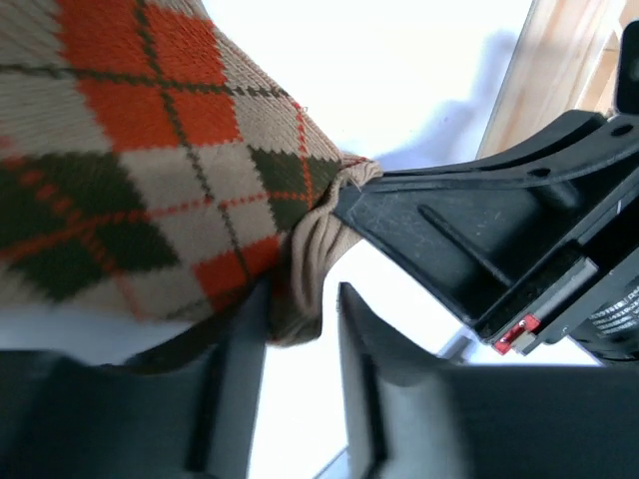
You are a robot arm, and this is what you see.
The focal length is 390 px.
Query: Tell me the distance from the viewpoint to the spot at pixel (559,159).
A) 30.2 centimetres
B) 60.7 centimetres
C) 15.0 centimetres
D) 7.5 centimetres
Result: C
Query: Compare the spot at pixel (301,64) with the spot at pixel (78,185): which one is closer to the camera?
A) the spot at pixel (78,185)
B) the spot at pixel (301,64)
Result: A
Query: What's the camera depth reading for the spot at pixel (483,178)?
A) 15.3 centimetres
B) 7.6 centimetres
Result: A
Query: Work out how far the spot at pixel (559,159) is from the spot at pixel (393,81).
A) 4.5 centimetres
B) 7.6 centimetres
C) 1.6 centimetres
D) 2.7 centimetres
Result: B
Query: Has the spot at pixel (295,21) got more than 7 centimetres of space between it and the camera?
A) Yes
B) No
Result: A
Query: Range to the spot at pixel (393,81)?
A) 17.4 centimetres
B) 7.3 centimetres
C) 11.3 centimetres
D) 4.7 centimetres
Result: A
